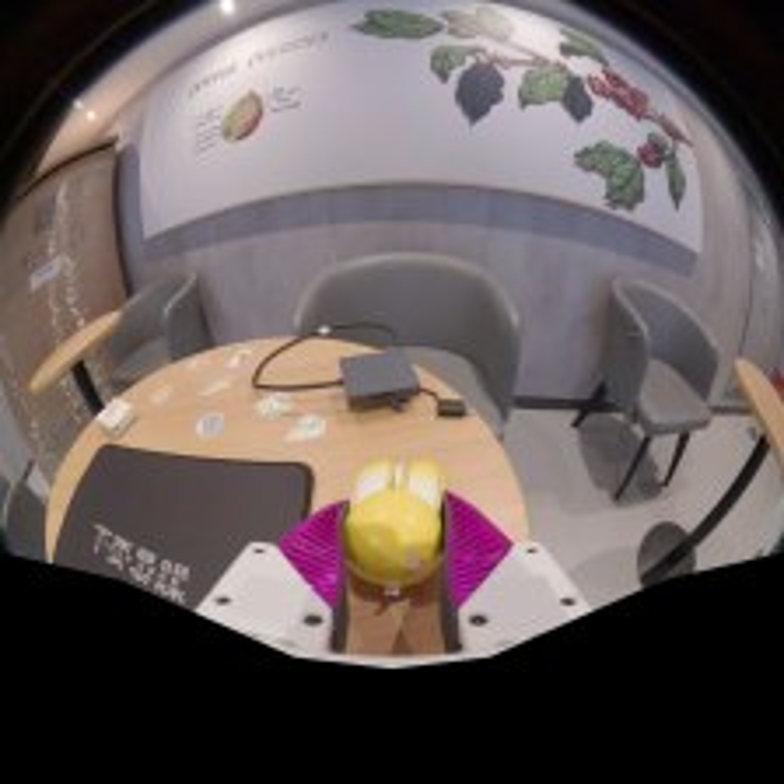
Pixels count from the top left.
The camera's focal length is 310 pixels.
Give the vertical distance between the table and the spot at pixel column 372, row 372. 3.2 centimetres
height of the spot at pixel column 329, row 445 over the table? 0.0 centimetres
